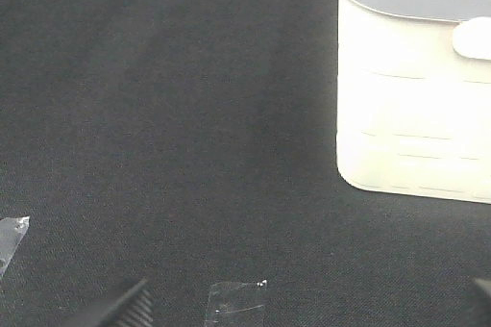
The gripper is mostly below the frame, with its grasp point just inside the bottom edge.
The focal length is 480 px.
[INFO] the bin at <461, 119> from gripper fingertips: 264 millimetres
